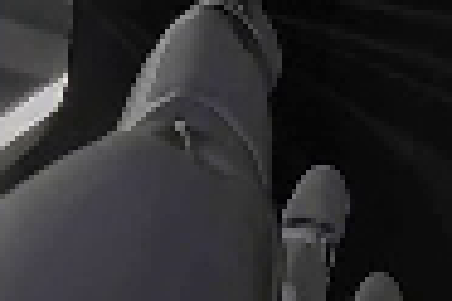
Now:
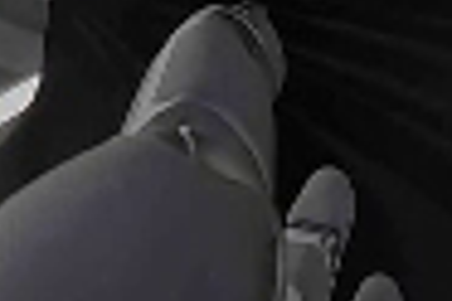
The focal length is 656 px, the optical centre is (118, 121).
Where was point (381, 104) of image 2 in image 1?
[416, 80]
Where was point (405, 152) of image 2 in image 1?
[444, 128]
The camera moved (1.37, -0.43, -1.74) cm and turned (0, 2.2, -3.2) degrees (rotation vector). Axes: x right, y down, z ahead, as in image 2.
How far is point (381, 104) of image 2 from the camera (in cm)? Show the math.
Match in image 1: (416, 80)
Lens distortion: too large to triangulate
Estimated depth: about 115.9 cm
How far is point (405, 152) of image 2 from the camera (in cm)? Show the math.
Match in image 1: (444, 128)
Lens distortion: too large to triangulate
Estimated depth: about 109.8 cm
